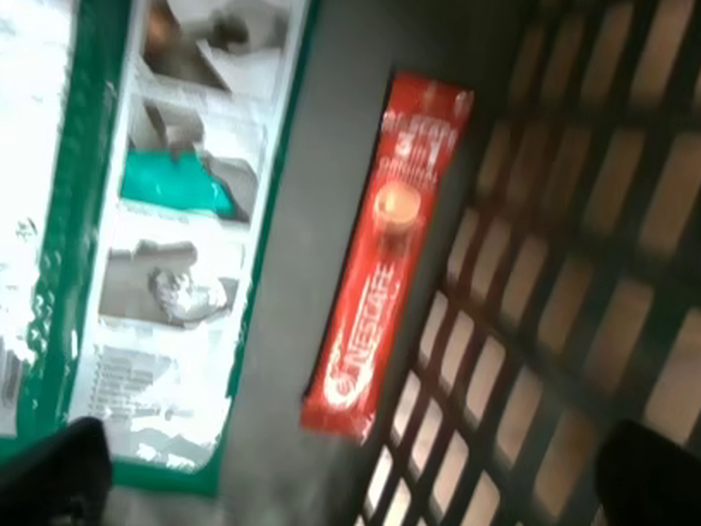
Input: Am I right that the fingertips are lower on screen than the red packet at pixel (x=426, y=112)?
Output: Yes.
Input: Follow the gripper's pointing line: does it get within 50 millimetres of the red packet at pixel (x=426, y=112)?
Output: Yes.
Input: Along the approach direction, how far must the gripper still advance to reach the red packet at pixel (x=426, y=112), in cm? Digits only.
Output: 15.9
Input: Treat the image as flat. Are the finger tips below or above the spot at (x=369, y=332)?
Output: Below.
